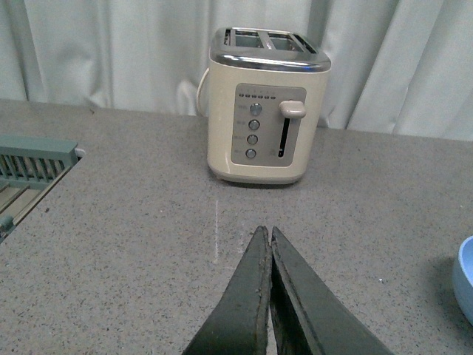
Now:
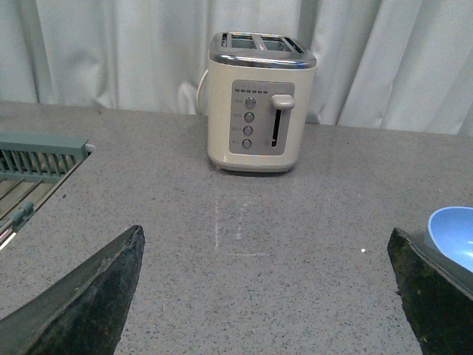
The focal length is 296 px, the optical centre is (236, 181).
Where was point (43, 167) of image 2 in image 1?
[29, 172]
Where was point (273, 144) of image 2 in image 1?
[280, 154]
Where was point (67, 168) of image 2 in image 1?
[56, 173]
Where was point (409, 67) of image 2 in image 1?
[427, 69]
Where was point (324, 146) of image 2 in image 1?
[333, 152]
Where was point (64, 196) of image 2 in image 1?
[47, 210]
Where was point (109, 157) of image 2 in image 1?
[99, 164]
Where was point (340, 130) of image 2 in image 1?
[350, 135]
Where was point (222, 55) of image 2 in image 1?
[224, 55]
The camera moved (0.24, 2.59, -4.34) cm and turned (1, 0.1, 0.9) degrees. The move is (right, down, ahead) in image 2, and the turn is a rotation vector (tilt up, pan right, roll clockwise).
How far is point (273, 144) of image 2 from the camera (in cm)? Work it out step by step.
Match in image 1: (280, 154)
Lens distortion: small
Without the rotation = (280, 154) rotated by (-1, -0.1, -0.9) degrees = (279, 159)
Shift in y = 159 - 144 = 15 px
Pixels from centre = 159 - 181 = -22 px
Depth = (focal length · move down - pixels from centre · move ahead) / shift = (296 · 2.59 - (-22) · (-4.34)) / 15 = (766.64 - 95.48) / 15 = 671.16 / 15 = 44.7 cm
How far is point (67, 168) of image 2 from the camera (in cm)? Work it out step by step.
Match in image 1: (56, 173)
Lens distortion: small
Without the rotation = (56, 173) rotated by (-1, -0.1, -0.9) degrees = (55, 181)
Shift in y = 181 - 168 = 13 px
Pixels from centre = 181 - 181 = 0 px
Depth = (focal length · move down - pixels from centre · move ahead) / shift = (296 · 2.59 - 0 · (-4.34)) / 13 = (766.64 - 0) / 13 = 766.64 / 13 = 59.0 cm
